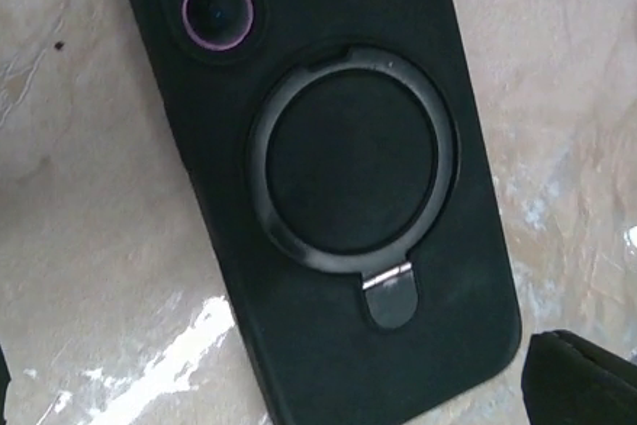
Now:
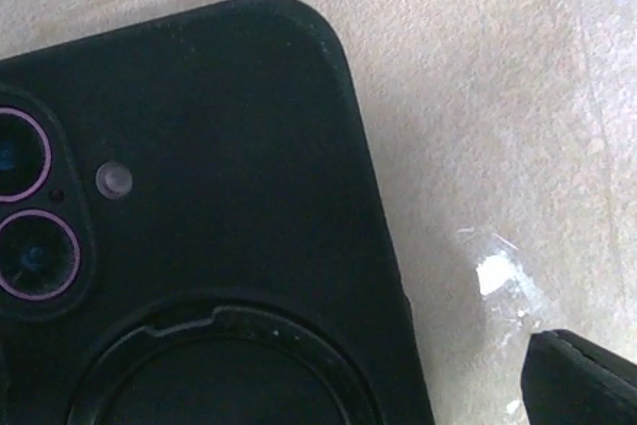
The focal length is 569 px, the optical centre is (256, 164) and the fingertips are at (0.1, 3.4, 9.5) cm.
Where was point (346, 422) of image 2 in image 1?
[435, 132]
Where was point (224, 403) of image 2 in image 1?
[355, 122]
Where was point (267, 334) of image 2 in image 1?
[383, 67]
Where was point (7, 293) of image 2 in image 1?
[197, 45]
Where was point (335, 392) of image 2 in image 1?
[427, 110]
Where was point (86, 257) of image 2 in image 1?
[260, 13]
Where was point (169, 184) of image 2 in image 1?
out of view
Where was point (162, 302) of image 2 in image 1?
[313, 46]
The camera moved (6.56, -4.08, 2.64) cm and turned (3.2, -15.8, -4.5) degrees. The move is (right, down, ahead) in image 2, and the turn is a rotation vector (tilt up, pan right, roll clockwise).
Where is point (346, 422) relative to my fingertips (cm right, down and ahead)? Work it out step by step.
In image 1: (435, 132)
Lens distortion: small
With the camera's turn undone = (435, 132) rotated by (-3.2, 15.8, 4.5) degrees = (630, 185)
Parallax in x = 630 - 346 = 284 px
Pixels from centre = 630 - 256 = 374 px
Depth = (focal length * move right - pixels from centre * move ahead) / parallax = (569 * 6.56 - 374 * 2.64) / 284 = (3732.64 - 987.36) / 284 = 2745.28 / 284 = 9.7 cm
Right of the camera = (x - centre x) * depth / focal length = (346 - 256) * 9.7 / 569 = 1.5 cm
Down from the camera = (y - centre y) * depth / focal length = (422 - 164) * 9.7 / 569 = 4.4 cm
Offset = (right, down, depth) - fingertips = (1.5, 4.4, 9.7) - (0.1, 3.4, 9.5) = (1.4, 1.0, 0.2) cm
Between the fingers? maybe
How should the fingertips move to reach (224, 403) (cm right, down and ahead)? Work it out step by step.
In image 1: (355, 122)
Lens distortion: small
With the camera's turn undone = (355, 122) rotated by (-3.2, 15.8, 4.5) degrees = (531, 167)
Parallax in x = 531 - 224 = 307 px
Pixels from centre = 531 - 256 = 275 px
Depth = (focal length * move right - pixels from centre * move ahead) / parallax = (569 * 6.56 - 275 * 2.64) / 307 = (3732.64 - 726) / 307 = 3006.64 / 307 = 9.8 cm
Right of the camera = (x - centre x) * depth / focal length = (224 - 256) * 9.8 / 569 = -0.6 cm
Down from the camera = (y - centre y) * depth / focal length = (403 - 164) * 9.8 / 569 = 4.1 cm
Offset = (right, down, depth) - fingertips = (-0.6, 4.1, 9.8) - (0.1, 3.4, 9.5) = (-0.7, 0.7, 0.3) cm
Between the fingers? yes
